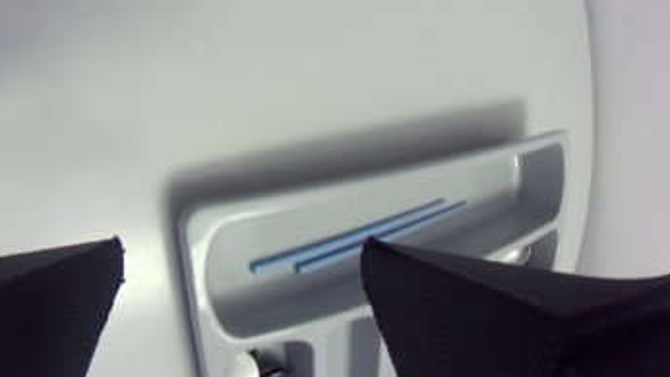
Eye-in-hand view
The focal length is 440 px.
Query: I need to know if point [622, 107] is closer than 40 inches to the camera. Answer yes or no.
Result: yes
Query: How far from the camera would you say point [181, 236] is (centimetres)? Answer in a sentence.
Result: Point [181, 236] sits 21.9 centimetres from the camera.
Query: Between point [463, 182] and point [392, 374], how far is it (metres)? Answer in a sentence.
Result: The Euclidean distance from point [392, 374] to point [463, 182] measures 0.174 metres.
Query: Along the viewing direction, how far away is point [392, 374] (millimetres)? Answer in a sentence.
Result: The distance from the camera to point [392, 374] is 306 millimetres.
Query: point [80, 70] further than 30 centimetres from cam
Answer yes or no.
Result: no
